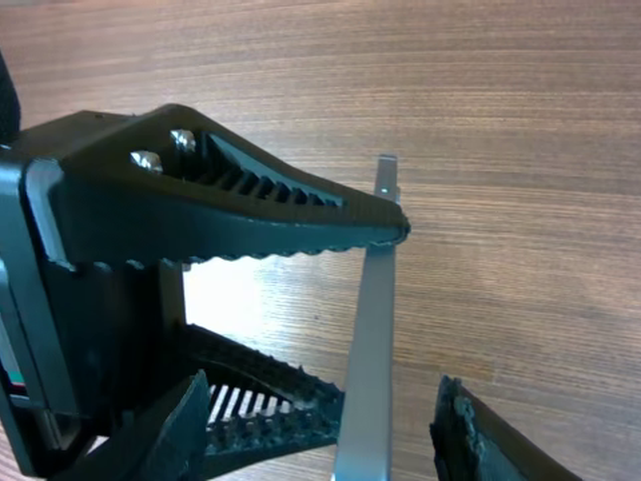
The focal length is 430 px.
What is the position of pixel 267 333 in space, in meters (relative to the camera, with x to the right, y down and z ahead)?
(-0.046, 0.081, 0.379)

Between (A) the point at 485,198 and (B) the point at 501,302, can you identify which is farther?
(A) the point at 485,198

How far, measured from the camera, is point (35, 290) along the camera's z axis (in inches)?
3.76

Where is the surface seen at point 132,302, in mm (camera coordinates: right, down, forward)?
(-60, 20, 139)

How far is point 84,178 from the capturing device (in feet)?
0.280

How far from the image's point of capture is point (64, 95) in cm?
52.2

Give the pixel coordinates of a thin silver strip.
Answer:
[365, 321]

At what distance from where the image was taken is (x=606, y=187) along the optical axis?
345mm

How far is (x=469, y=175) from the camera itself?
14.75 inches

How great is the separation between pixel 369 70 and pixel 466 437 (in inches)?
16.07

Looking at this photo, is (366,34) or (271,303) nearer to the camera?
(271,303)

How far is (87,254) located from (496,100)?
38.3 cm

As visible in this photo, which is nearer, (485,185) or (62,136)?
(62,136)

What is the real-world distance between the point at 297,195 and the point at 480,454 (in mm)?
75

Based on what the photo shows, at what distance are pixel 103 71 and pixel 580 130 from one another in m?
0.516

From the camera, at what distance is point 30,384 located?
0.360 ft

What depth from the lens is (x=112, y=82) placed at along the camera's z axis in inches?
20.02

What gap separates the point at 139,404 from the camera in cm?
14.7
